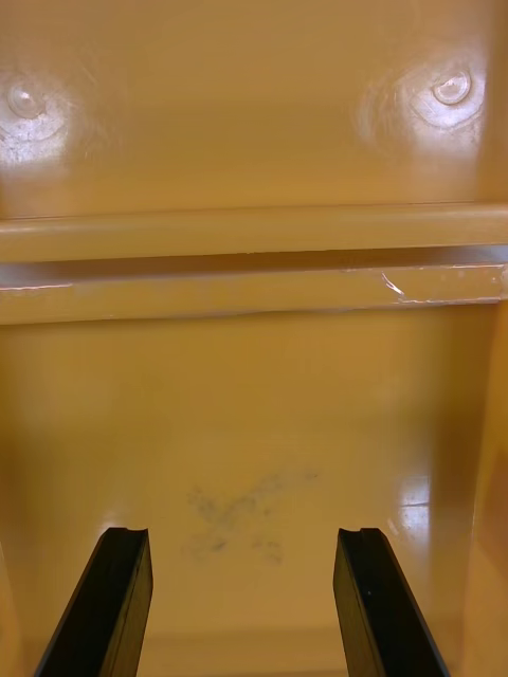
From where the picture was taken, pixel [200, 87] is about 20 cm away.
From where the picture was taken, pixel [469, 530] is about 27 cm away.
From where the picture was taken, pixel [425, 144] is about 21 cm away.
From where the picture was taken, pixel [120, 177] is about 21 cm away.
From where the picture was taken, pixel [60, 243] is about 15 cm away.
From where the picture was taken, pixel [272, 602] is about 28 cm away.
